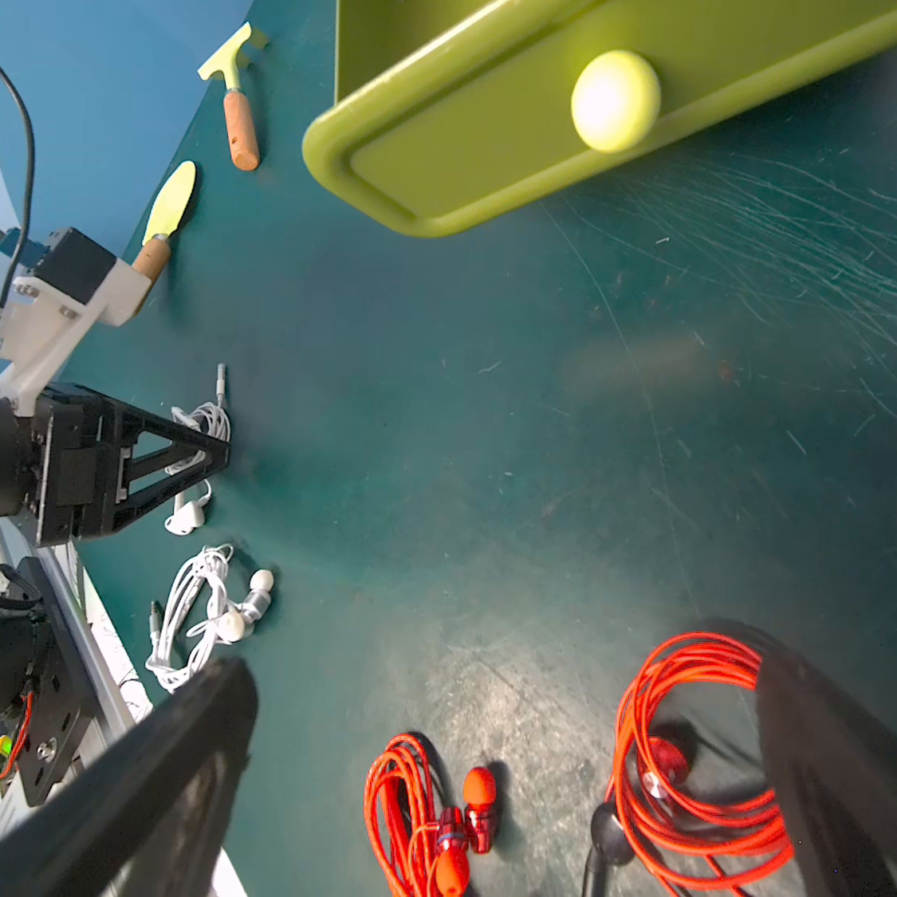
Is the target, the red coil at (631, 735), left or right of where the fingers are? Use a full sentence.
To center on the red coil at (631, 735), the arm must translate right.
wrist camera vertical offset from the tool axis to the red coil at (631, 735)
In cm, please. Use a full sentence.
Looking through the wrist camera, the vertical separation between the gripper's forward line and the red coil at (631, 735) is 8.6 cm down.
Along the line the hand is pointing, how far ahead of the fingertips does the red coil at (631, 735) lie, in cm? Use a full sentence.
For the fingertips to be even with the red coil at (631, 735), the arm must advance 5.0 cm.
